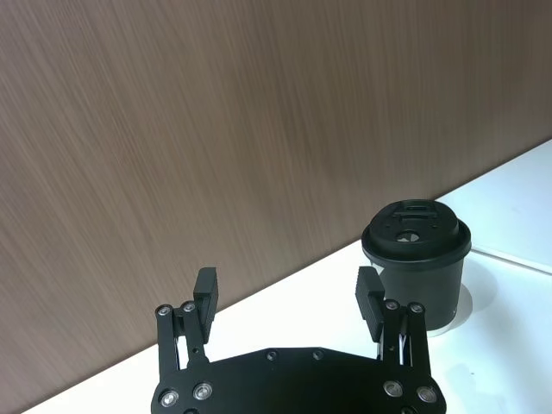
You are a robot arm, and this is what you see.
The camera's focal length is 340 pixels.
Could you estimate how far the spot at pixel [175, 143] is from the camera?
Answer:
34.3cm or so.
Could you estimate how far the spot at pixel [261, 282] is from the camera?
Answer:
43.9cm or so.
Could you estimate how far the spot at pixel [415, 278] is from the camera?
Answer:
26.8cm or so.
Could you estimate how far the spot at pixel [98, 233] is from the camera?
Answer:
33.8cm or so.
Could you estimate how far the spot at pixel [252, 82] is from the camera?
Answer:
35.7cm or so.
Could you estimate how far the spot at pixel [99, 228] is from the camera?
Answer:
33.7cm or so.
